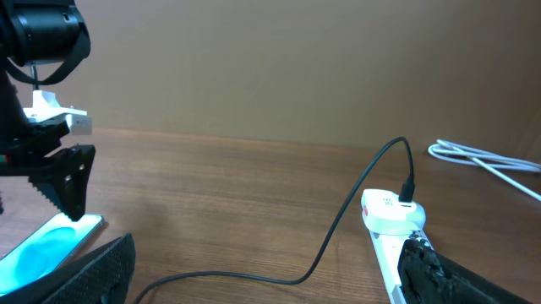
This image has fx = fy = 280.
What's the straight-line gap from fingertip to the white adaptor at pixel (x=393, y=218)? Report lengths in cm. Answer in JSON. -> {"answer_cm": 27.7}
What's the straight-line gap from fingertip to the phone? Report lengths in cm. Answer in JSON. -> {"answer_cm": 34.3}
